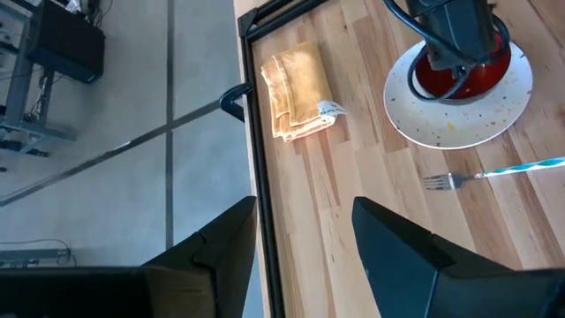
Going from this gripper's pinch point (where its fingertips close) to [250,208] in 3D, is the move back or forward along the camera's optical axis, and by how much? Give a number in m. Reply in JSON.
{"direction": "back", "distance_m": 0.018}

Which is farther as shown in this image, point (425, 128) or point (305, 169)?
point (305, 169)

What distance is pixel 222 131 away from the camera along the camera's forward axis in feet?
6.317

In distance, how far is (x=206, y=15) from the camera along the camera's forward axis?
2.380 m

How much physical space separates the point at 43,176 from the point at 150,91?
179.4cm

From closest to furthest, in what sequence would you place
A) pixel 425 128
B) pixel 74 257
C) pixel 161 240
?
pixel 425 128 → pixel 161 240 → pixel 74 257

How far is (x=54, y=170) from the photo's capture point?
10.019 ft

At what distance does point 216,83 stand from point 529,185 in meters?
1.985

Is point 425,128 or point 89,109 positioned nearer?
point 425,128

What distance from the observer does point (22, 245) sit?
9.668ft

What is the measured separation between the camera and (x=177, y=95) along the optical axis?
229.6 centimetres

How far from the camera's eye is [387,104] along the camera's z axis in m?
0.498

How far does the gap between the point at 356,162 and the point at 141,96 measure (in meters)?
2.560

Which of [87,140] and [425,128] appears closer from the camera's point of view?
[425,128]

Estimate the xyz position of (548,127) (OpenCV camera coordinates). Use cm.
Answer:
(36.0, -4.6, 38.6)

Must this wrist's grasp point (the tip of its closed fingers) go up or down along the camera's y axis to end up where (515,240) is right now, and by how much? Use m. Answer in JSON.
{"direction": "down", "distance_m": 0.086}

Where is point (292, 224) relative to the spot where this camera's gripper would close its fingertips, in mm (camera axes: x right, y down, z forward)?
(5, 101, 435)

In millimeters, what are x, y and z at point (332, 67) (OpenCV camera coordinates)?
(97, -192, 583)

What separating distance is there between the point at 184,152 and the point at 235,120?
0.482 meters

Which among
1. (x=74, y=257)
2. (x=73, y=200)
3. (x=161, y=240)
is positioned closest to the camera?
(x=161, y=240)

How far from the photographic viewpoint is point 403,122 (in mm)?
482

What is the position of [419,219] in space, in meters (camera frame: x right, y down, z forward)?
(0.208, 0.089, 0.439)

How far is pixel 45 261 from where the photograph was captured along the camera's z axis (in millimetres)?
2376

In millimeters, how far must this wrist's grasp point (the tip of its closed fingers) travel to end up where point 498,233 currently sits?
403

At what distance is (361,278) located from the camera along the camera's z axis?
0.461m

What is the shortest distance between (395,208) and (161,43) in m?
2.788

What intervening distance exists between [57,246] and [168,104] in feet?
5.662
